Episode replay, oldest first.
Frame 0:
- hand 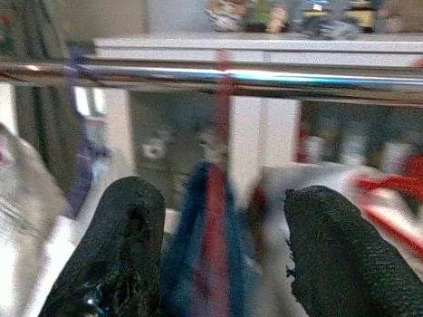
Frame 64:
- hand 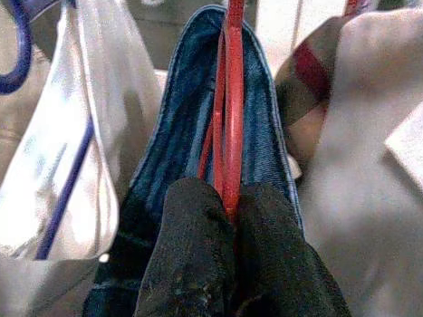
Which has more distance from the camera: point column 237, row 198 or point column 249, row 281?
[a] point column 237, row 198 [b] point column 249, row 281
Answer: a
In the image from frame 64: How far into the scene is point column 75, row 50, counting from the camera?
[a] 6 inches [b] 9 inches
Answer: b
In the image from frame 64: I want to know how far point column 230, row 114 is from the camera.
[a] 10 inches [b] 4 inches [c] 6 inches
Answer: b
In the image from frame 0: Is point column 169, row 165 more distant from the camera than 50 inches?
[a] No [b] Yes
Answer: a
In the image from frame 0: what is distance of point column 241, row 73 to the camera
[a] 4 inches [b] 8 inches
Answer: b
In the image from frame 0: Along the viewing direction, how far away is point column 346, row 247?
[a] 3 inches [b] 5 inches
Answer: a
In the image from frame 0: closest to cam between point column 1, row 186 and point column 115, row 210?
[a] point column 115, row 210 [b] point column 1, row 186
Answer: a
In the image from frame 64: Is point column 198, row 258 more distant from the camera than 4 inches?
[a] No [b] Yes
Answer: a
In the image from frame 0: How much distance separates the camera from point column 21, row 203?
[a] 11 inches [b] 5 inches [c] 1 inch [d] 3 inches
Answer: a
